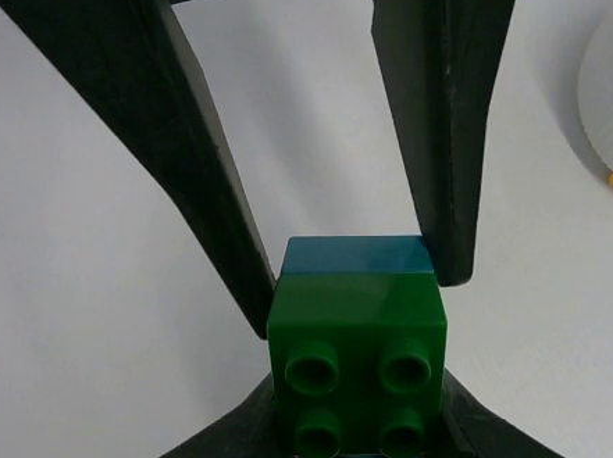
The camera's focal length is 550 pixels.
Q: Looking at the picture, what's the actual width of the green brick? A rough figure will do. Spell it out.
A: thirty-two millimetres
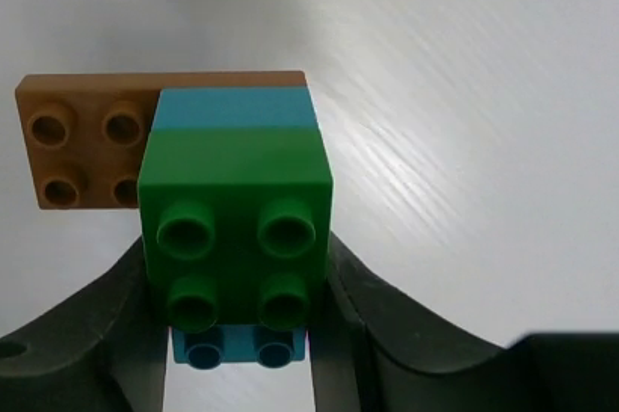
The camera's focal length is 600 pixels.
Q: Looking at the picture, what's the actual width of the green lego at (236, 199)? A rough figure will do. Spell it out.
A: thirty-two millimetres
